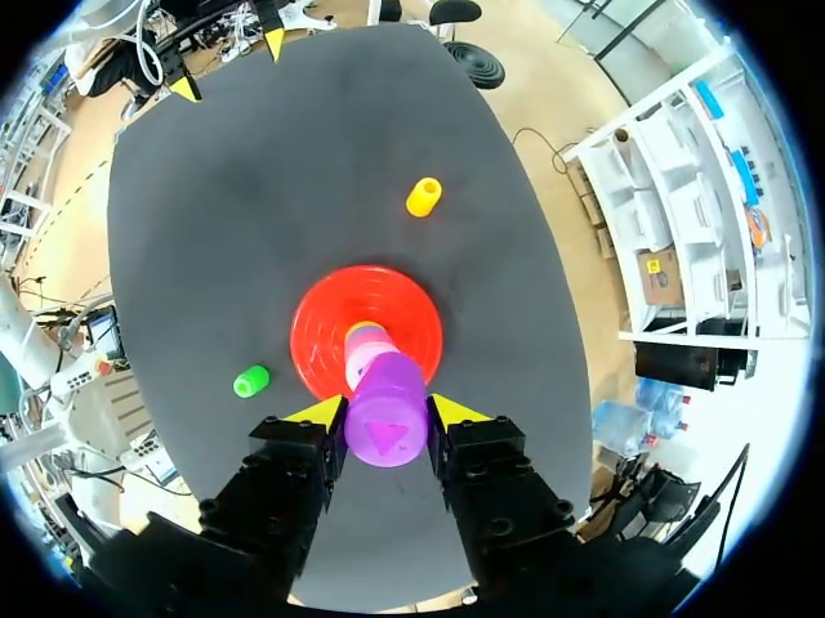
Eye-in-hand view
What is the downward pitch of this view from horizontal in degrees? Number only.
80
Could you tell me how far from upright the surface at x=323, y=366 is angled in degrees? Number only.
89
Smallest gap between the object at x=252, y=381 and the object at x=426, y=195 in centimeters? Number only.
25.2
